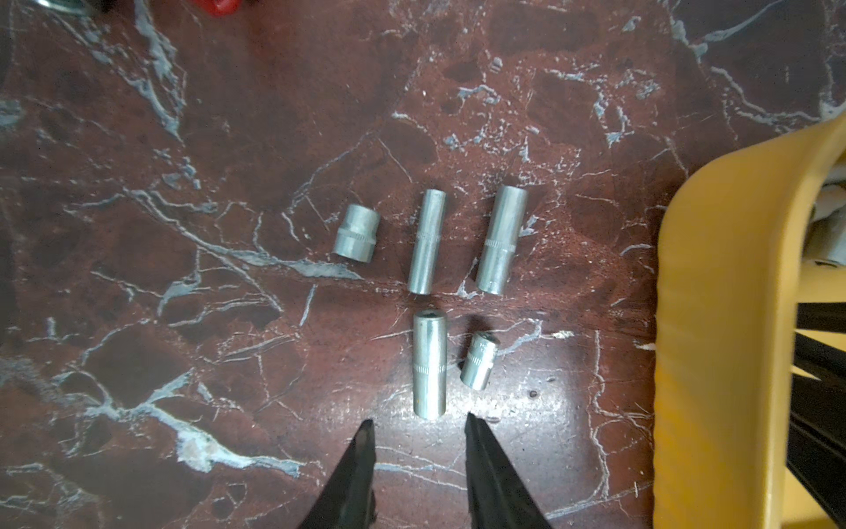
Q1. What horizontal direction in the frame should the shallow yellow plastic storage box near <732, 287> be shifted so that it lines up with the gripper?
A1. Left.

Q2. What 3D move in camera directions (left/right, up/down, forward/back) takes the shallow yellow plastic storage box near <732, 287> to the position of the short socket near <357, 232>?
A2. Left: 14.3 centimeters; up: 2.1 centimeters; forward: 2.5 centimeters.

